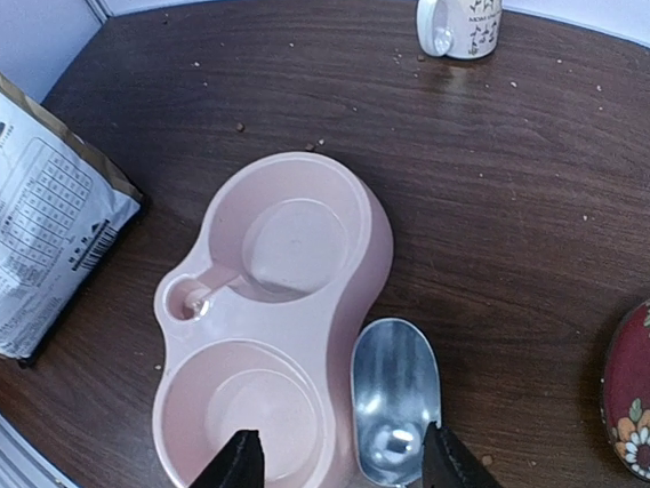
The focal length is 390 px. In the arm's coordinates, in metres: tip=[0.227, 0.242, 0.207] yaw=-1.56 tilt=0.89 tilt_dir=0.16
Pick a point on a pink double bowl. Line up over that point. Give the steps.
Pink double bowl: at (263, 309)
Spot straight below the gripper: (383, 431)
Offset right in the image ≈ -0.079 m
Offset up in the image ≈ 0.085 m
Image right, in the arm's axes = (cos(yaw), sin(yaw)) = (cos(-1.56), sin(-1.56)) = (0.011, -1.000)
Image up, in the arm's axes = (-sin(yaw), cos(yaw)) = (1.000, 0.011)
Move = offset right × image right + offset up × image up = -0.079 × (0.011, -1.000) + 0.085 × (1.000, 0.011) = (0.084, 0.080) m
New position = tip + move = (0.227, 0.242) + (0.084, 0.080) = (0.311, 0.322) m
Length of the move = √(0.084² + 0.080²) = 0.116 m
Already lined up (within 0.02 m)? 0.116 ≥ 0.02, so no
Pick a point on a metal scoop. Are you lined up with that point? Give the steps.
Metal scoop: at (396, 400)
Spot straight below the gripper: (383, 431)
Offset right in the image ≈ 0.009 m
Offset up in the image ≈ 0.020 m
Image right, in the arm's axes = (cos(yaw), sin(yaw)) = (cos(-1.56), sin(-1.56)) = (0.011, -1.000)
Image up, in the arm's axes = (-sin(yaw), cos(yaw)) = (1.000, 0.011)
Move = offset right × image right + offset up × image up = 0.009 × (0.011, -1.000) + 0.020 × (1.000, 0.011) = (0.020, -0.009) m
New position = tip + move = (0.227, 0.242) + (0.020, -0.009) = (0.247, 0.233) m
Length of the move = √(0.020² + (-0.009)²) = 0.022 m
Lined up (within 0.02 m)? 0.022 ≥ 0.02, so no
